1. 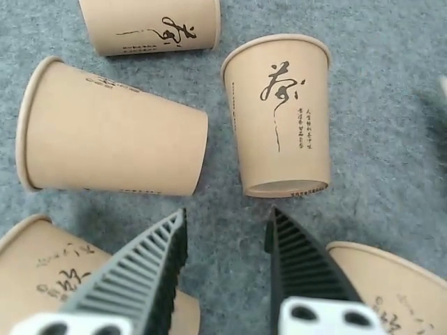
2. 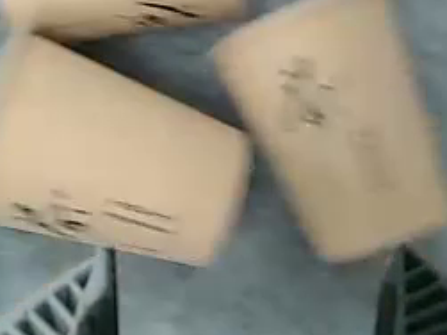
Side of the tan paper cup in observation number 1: left.
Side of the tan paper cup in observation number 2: right.
